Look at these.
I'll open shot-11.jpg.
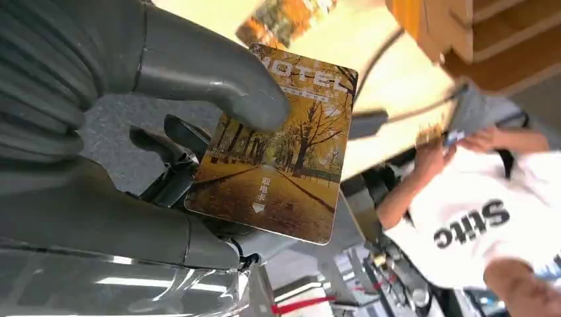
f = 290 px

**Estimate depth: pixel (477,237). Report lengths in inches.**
That's 31.2 inches.

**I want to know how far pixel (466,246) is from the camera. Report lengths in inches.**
31.7 inches or so.

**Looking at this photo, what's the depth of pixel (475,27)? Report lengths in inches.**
Approximately 7.6 inches.

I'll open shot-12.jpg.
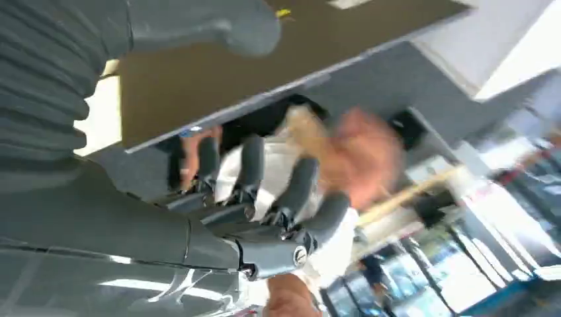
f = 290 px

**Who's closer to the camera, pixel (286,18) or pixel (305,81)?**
The closer one is pixel (305,81).

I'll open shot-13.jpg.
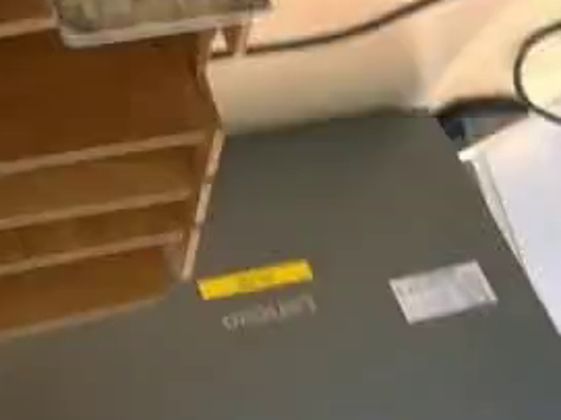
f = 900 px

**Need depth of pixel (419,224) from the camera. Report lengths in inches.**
That's 24.4 inches.

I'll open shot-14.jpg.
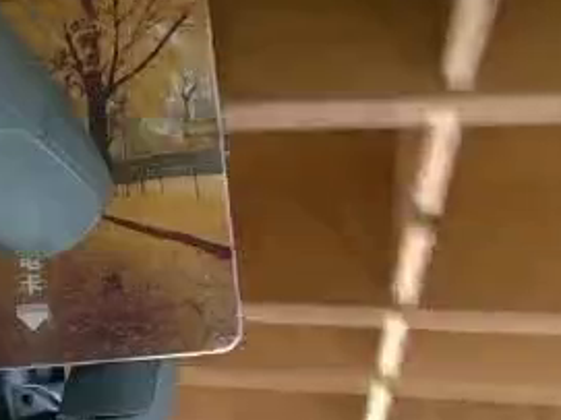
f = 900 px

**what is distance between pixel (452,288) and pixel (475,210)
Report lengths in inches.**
Estimated: 0.7 inches.

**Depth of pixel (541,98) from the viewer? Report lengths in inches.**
The depth is 5.3 inches.

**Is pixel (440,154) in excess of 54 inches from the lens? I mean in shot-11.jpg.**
Nope.

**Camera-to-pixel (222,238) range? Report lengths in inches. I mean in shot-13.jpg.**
Looks like 22.4 inches.

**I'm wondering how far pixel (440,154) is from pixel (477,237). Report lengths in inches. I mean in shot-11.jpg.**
They're about 12.8 inches apart.

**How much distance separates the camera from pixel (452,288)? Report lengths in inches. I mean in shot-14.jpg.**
7.0 inches.

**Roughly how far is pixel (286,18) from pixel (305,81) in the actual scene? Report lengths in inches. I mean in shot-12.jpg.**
Approximately 4.9 inches.

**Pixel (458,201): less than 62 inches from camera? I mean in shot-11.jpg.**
Yep.

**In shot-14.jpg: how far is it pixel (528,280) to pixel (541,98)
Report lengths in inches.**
The distance is about 2.1 inches.

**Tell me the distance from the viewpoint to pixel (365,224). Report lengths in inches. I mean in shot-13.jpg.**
Depth: 23.9 inches.

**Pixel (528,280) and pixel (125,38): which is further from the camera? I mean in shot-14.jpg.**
My answer is pixel (528,280).

